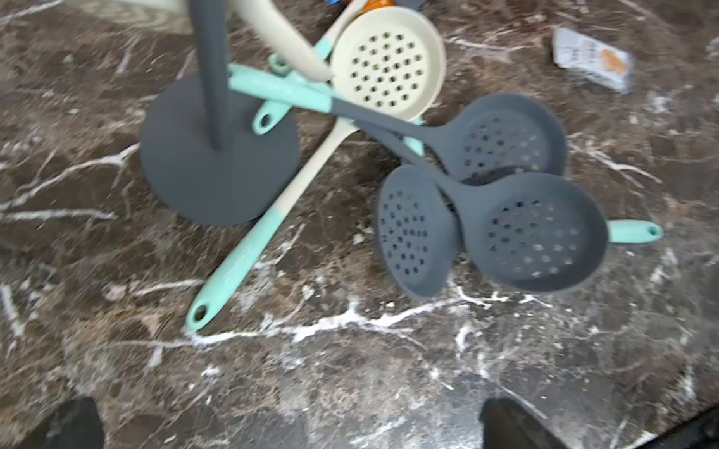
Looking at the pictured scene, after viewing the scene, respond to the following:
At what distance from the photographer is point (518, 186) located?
39.7 cm

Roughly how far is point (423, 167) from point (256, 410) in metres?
0.230

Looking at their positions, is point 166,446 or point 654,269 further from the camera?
point 654,269

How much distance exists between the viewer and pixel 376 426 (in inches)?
13.73

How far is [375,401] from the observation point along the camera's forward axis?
353 mm

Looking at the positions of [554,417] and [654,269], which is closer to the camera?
[554,417]

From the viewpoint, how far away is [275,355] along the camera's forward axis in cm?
33.5

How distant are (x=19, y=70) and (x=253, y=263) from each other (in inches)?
10.16

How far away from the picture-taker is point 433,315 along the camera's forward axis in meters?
0.386

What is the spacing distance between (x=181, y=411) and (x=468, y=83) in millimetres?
392

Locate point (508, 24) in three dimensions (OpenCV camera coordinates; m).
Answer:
(0.166, -0.216, 0.502)

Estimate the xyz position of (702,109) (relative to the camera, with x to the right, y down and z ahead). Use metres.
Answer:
(0.388, -0.129, 0.555)

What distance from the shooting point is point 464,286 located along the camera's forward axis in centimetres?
40.2

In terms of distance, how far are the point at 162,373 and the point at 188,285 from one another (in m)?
0.061

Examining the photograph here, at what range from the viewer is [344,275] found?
0.368m

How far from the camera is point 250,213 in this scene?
35.0 cm

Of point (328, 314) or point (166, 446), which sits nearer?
point (166, 446)

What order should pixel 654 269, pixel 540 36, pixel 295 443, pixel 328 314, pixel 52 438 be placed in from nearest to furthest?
pixel 52 438 < pixel 295 443 < pixel 328 314 < pixel 654 269 < pixel 540 36

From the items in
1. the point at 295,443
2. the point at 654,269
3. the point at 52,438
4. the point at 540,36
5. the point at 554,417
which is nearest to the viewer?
the point at 52,438

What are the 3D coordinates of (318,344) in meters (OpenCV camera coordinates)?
(-0.036, 0.088, 0.348)

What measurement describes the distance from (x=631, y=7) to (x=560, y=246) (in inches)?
14.83

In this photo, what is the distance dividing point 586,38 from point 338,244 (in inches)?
14.60

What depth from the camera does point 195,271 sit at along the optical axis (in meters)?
0.328
